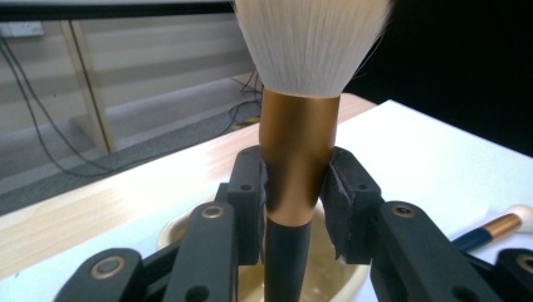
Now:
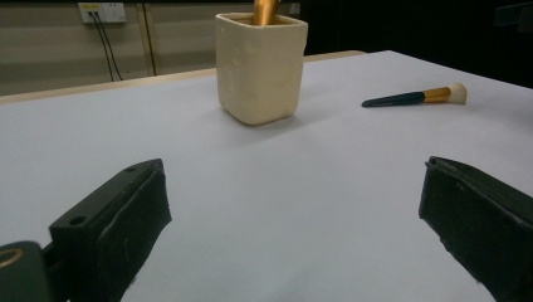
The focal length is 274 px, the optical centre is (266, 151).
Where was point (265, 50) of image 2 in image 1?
out of view
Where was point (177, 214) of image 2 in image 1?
out of view
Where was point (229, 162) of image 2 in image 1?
out of view
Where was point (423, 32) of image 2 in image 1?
[405, 53]
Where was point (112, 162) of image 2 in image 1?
out of view
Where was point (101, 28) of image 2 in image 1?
[3, 44]
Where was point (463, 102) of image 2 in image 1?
out of view
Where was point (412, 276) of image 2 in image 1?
out of view
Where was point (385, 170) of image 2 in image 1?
out of view
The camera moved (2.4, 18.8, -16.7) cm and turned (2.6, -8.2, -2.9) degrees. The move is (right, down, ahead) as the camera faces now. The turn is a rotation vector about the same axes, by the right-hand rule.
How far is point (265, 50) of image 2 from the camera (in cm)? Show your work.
Same point in image 1: out of view, so can't triangulate
Depth by eye ≈ 26.6 cm
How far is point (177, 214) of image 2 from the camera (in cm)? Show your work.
Same point in image 1: out of view, so can't triangulate
Depth by eye ≈ 19.9 cm
